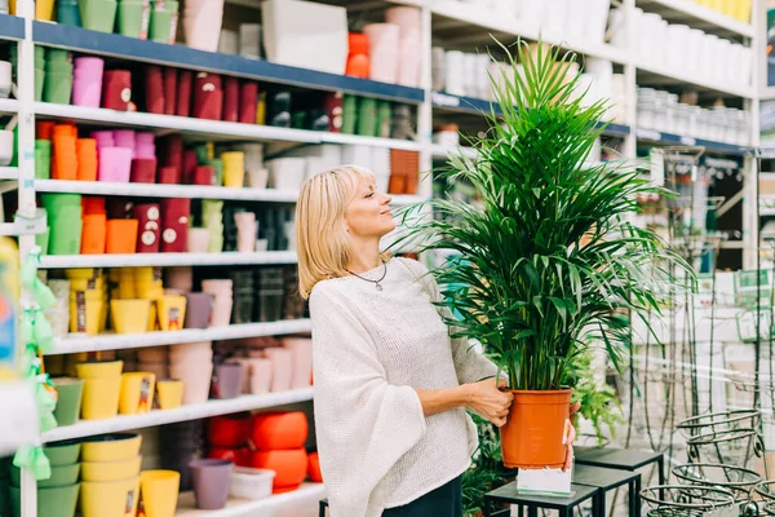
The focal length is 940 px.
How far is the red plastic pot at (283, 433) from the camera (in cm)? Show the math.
Edges: (252, 431), (308, 431)
Physical size ≈ 23.1 cm
Size in the image = 308 - 252 = 56 px
Depth = focal length × physical size / size in the image = 940 × 23.1 / 56 = 387.8 cm
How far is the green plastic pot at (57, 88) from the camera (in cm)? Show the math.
Edges: (58, 73), (58, 104)
Physical size ≈ 10.3 cm
Size in the image = 104 - 73 = 31 px
Depth = focal length × physical size / size in the image = 940 × 10.3 / 31 = 312.3 cm
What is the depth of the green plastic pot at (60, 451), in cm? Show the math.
Edges: (43, 450), (81, 445)
Physical size ≈ 12.8 cm
Size in the image = √((81 - 43)² + (450 - 445)²) = 38 px
Depth = focal length × physical size / size in the image = 940 × 12.8 / 38 = 316.6 cm
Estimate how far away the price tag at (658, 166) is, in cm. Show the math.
Edges: (657, 147), (657, 185)
Physical size ≈ 17.5 cm
Size in the image = 185 - 147 = 38 px
Depth = focal length × physical size / size in the image = 940 × 17.5 / 38 = 432.9 cm
